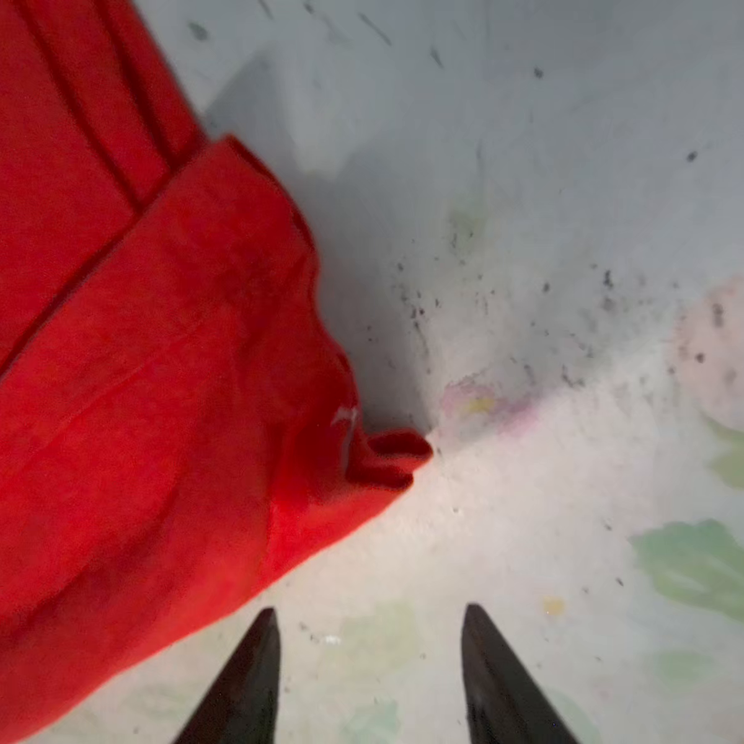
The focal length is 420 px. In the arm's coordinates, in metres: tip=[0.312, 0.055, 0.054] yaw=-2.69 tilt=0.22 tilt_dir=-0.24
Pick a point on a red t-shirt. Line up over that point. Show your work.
Red t-shirt: pixel (17, 387)
Spot straight below the gripper: (384, 509)
Error right in the picture ~ -0.113 m
Error up in the picture ~ 0.036 m
Picture right, in the arm's axes = (cos(yaw), sin(yaw)) = (cos(-2.69), sin(-2.69)) = (-0.900, -0.436)
Picture up, in the arm's axes = (-sin(yaw), cos(yaw)) = (0.436, -0.900)
Move = error right * picture right + error up * picture up = -0.113 * (-0.900, -0.436) + 0.036 * (0.436, -0.900) = (0.117, 0.017) m
New position = tip + move = (0.312, 0.055) + (0.117, 0.017) = (0.429, 0.072) m
Length of the move = sqrt(0.117**2 + 0.017**2) = 0.118 m
Lined up before the move (within 0.02 m)? 0.118 >= 0.02, so no
